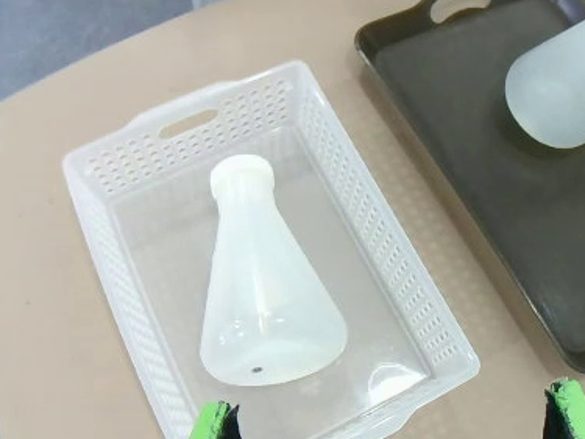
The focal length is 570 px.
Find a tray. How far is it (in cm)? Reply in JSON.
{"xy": [138, 183], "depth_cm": 46.5}
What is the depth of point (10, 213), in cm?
45.2
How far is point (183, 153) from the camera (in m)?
0.464
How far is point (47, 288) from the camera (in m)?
0.436
